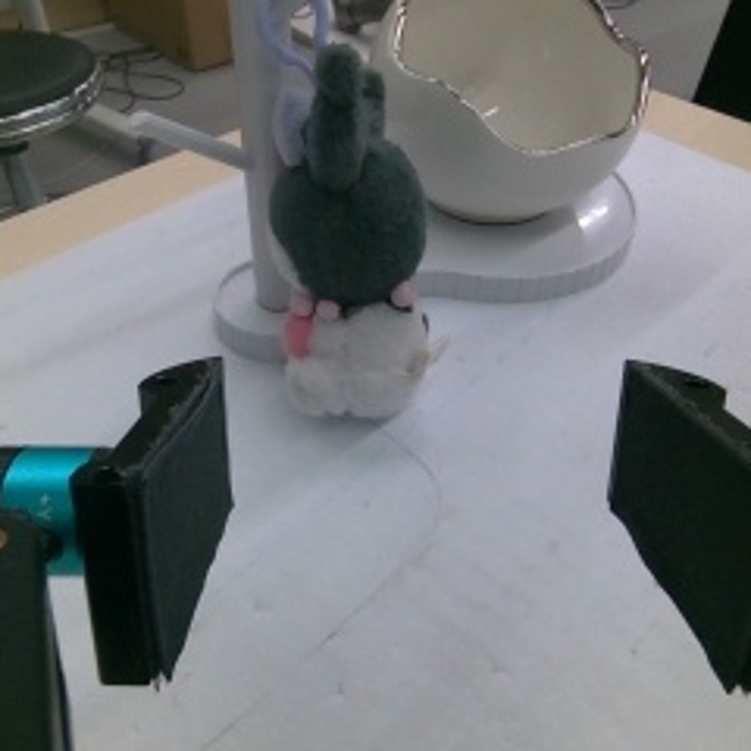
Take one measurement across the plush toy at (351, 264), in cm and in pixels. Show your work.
Physical size: about 12.5 cm
Edge pixels: (334, 47), (364, 415)
Size in the image = sqrt((364 - 334)^2 + (415 - 47)^2) = 369 px
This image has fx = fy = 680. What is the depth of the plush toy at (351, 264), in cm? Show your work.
Distance from the camera = focal length * physical size / size in the image = 680 * 12.5 / 369 = 23.0 cm
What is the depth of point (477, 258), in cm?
33.1
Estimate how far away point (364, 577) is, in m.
0.23
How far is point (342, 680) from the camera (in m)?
0.20
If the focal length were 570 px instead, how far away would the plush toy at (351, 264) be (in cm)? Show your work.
Distance from the camera = focal length * physical size / size in the image = 570 * 12.5 / 369 = 19.3 cm
